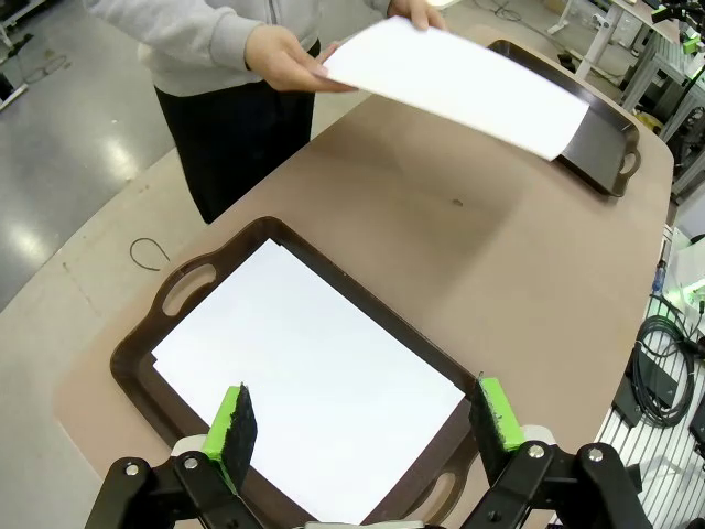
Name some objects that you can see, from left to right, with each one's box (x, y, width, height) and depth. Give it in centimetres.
brown tray: [110, 217, 367, 311]; 41.3 cm
brown tray: [488, 40, 153, 157]; 66.0 cm
black coiled cable: [631, 312, 72, 117]; 56.1 cm

